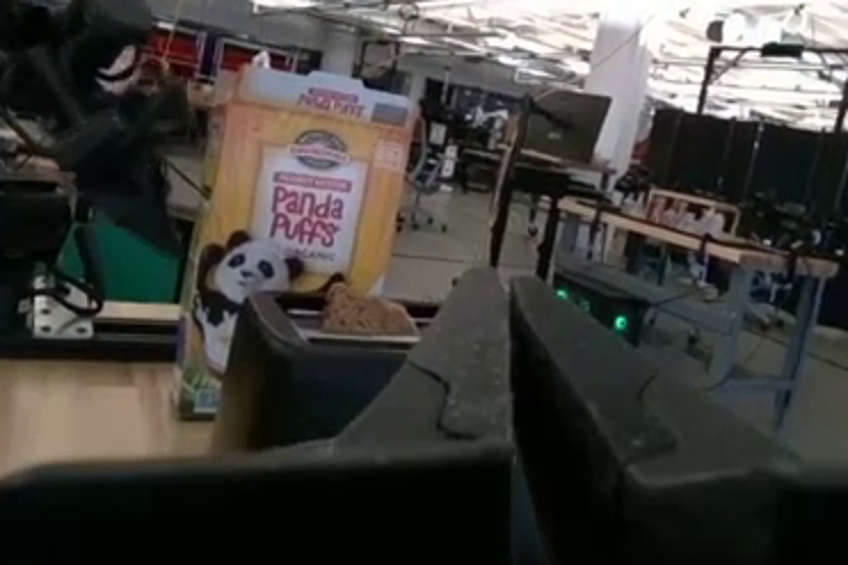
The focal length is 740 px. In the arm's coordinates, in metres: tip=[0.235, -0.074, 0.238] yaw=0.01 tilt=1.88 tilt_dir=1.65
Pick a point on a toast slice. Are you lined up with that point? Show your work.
Toast slice: at (364, 316)
Where the gripper would land if lowered vertically: below the picture
Error right in the picture ≈ -0.041 m
Error up in the picture ≈ 0.335 m
Picture right, in the arm's axes = (cos(yaw), sin(yaw)) = (cos(0.01), sin(0.01)) = (1.000, 0.010)
Picture up, in the arm's axes = (-sin(yaw), cos(yaw)) = (-0.010, 1.000)
Move = error right × picture right + error up × picture up = -0.041 × (1.000, 0.010) + 0.335 × (-0.010, 1.000) = (-0.044, 0.335) m
Goal = tip + move = (0.235, -0.074) + (-0.044, 0.335) = (0.191, 0.261) m
Length of the move = √((-0.044)² + 0.335²) = 0.338 m
Lined up (within 0.02 m)? 0.338 ≥ 0.02, so no
